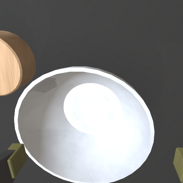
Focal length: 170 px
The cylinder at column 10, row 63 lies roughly 11 centimeters from the fingertips.
